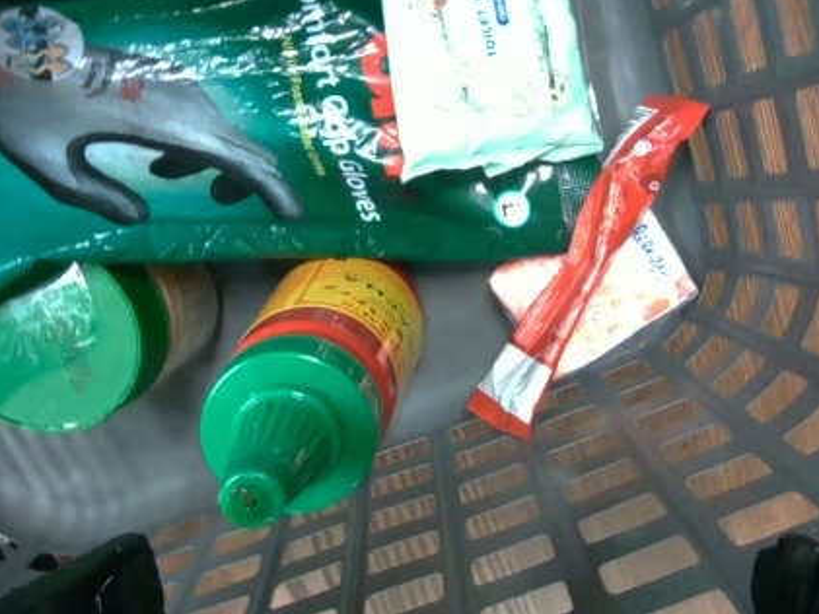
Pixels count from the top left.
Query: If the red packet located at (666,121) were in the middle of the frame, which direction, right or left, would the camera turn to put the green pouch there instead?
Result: Left
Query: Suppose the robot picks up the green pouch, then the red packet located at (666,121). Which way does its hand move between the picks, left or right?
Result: Right
